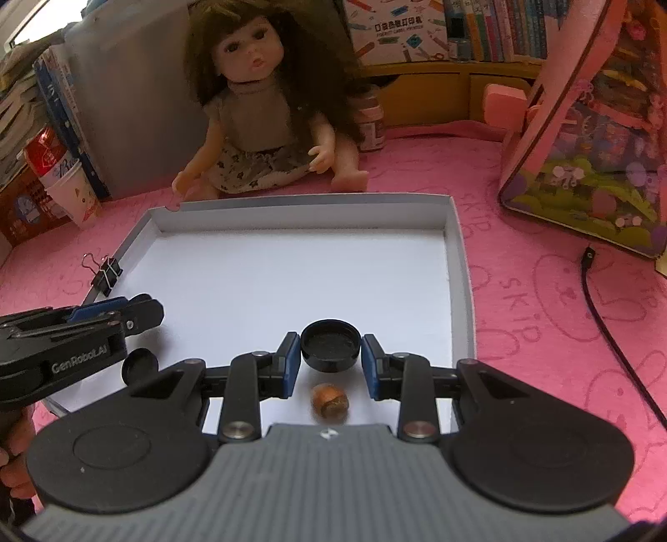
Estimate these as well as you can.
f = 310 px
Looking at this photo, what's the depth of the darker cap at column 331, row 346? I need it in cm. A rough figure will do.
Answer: Around 15 cm.
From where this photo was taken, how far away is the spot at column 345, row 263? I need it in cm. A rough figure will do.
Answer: I'd estimate 24 cm.
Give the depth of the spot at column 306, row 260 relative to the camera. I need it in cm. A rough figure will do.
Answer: Roughly 25 cm.
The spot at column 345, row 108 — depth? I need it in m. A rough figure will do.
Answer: Somewhere near 0.29 m.
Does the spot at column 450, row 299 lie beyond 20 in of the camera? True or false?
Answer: False.
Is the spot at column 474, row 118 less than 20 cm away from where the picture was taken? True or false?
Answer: False.
